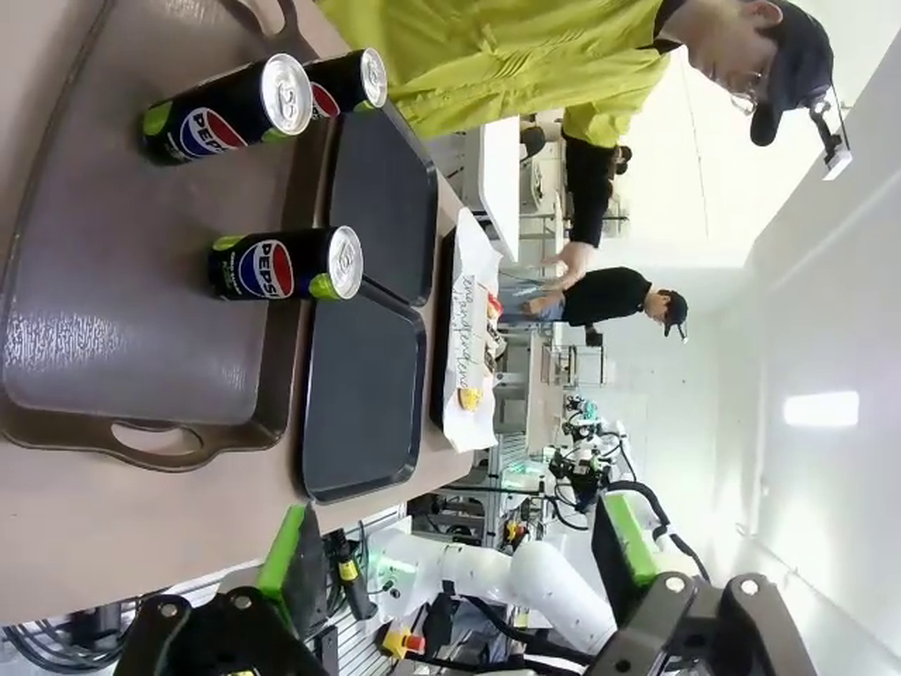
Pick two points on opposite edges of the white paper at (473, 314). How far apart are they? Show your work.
Physical size ≈ 46.4 cm
Endpoints: (469, 450), (476, 222)
Apparent size = √((476 − 469)² + (450 − 222)²) = 228 px
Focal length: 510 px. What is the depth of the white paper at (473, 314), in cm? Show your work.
Depth = focal length × physical size ÷ apparent size = 510 × 46.4 ÷ 228 = 103.8 cm
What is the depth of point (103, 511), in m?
0.269
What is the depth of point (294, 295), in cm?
34.5
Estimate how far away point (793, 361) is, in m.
2.902
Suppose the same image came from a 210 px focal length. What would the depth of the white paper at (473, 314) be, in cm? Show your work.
Depth = focal length × physical size ÷ apparent size = 210 × 46.4 ÷ 228 = 42.7 cm
